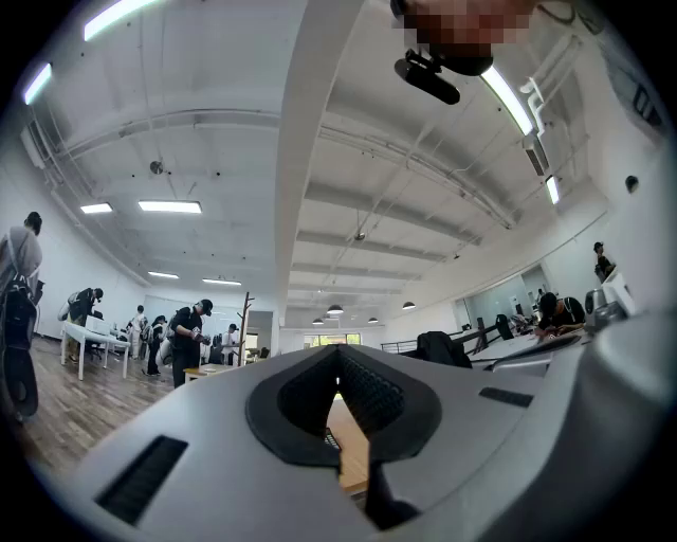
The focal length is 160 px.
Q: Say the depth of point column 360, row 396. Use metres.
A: approximately 0.079 m
